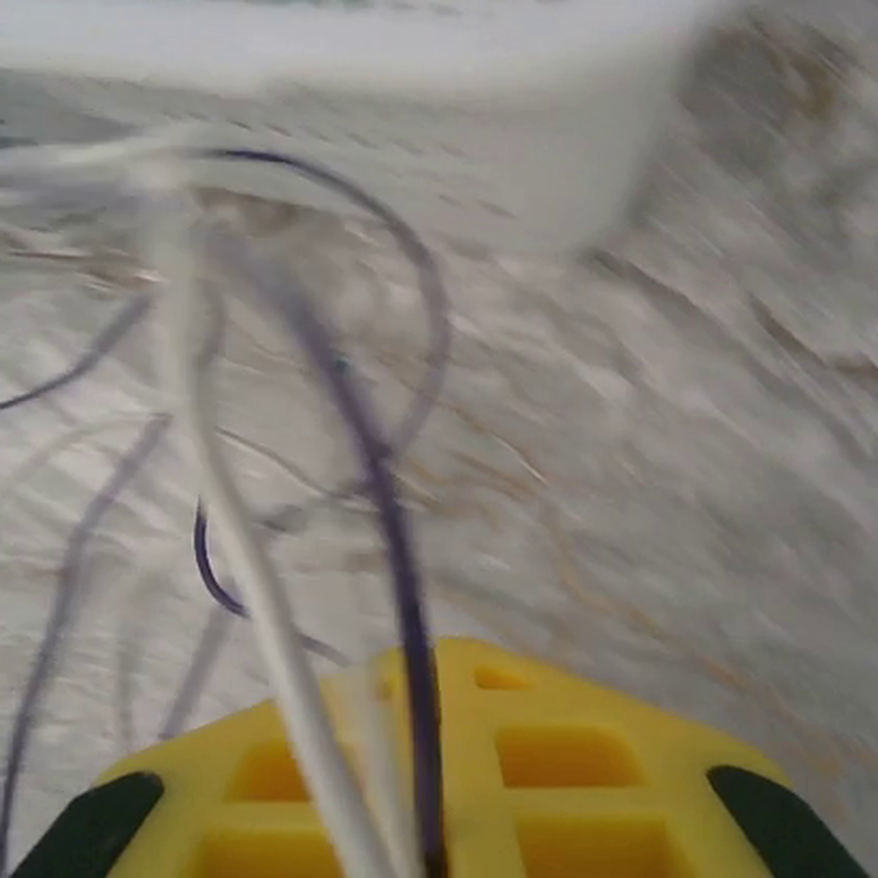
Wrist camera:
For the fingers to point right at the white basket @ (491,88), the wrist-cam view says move up.
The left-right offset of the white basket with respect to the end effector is 0.8 centimeters right.
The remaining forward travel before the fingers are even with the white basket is 4.2 centimeters.
